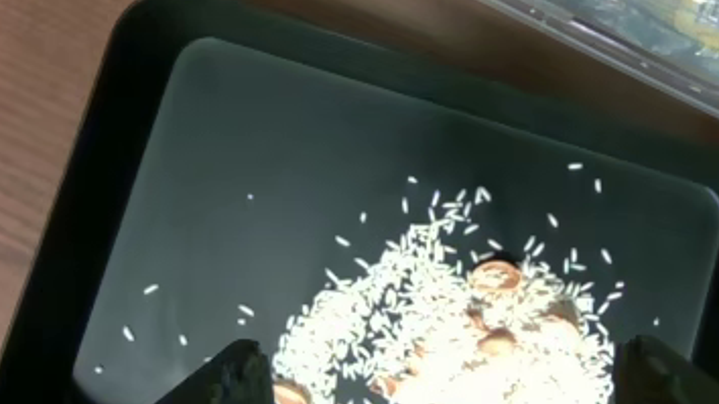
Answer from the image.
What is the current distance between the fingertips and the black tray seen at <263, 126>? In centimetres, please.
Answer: Distance is 20.2 cm.
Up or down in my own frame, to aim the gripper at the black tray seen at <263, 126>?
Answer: The gripper should go down.
